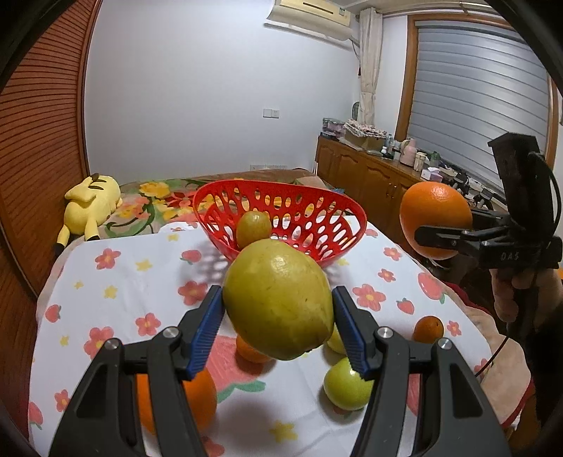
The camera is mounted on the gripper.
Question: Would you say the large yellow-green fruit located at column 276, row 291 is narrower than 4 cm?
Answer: no

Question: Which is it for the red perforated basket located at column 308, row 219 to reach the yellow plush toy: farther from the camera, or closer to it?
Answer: farther

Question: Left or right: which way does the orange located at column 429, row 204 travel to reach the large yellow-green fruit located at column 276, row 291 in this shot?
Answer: left

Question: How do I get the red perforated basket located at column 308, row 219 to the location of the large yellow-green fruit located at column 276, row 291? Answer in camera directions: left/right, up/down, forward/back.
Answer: 5.3 cm left; 5.1 cm down; 29.6 cm back

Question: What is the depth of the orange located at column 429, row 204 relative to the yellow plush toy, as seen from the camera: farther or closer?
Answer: closer

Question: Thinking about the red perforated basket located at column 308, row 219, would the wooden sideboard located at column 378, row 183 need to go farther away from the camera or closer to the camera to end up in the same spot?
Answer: closer

